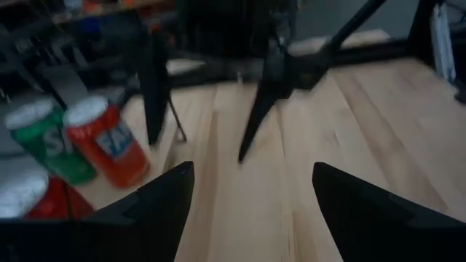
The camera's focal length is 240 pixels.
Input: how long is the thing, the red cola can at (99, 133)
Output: 13.1 cm
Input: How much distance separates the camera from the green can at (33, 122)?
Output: 28.8 cm
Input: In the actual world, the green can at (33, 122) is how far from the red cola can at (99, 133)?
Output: 9.2 cm
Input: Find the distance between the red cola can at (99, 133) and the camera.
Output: 27.5 cm
